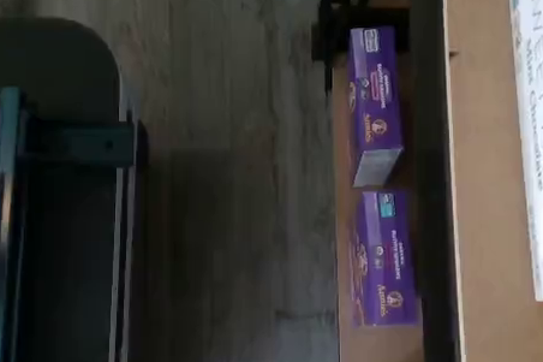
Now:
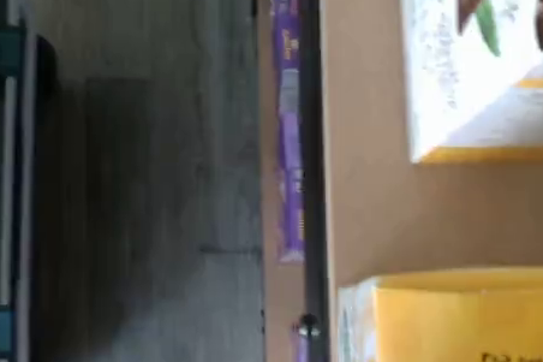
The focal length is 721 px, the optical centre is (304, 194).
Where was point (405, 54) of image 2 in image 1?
[528, 205]
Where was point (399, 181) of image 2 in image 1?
[526, 318]
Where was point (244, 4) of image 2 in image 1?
[318, 79]
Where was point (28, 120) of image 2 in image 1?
[131, 203]
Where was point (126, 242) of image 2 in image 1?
[207, 307]
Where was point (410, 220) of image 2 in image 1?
[537, 354]
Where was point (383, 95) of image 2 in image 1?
[509, 240]
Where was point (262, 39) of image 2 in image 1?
[336, 114]
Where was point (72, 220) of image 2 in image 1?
[157, 286]
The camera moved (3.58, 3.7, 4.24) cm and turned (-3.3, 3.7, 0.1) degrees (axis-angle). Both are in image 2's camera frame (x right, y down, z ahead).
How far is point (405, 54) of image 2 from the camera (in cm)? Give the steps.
Same point in image 1: (528, 205)
Lens distortion: small
With the camera's turn undone = (528, 205) rotated by (3.3, -3.7, -0.1) degrees = (478, 163)
Parallax in y = 163 - 54 = 109 px
Pixels from centre = 163 - 194 = -31 px
Depth = (focal length * move down - pixels from centre * move ahead) / parallax = (721 * 3.7 - (-31) * 4.24) / 109 = (2667.7 - (-131.44)) / 109 = 2799.14 / 109 = 25.7 cm
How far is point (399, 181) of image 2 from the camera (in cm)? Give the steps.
Same point in image 1: (526, 318)
Lens distortion: small
With the camera's turn undone = (526, 318) rotated by (3.3, -3.7, -0.1) degrees = (475, 273)
Parallax in y = 273 - 181 = 92 px
Pixels from centre = 273 - 194 = 79 px
Depth = (focal length * move down - pixels from centre * move ahead) / parallax = (721 * 3.7 - 79 * 4.24) / 92 = (2667.7 - 334.96) / 92 = 2332.74 / 92 = 25.4 cm
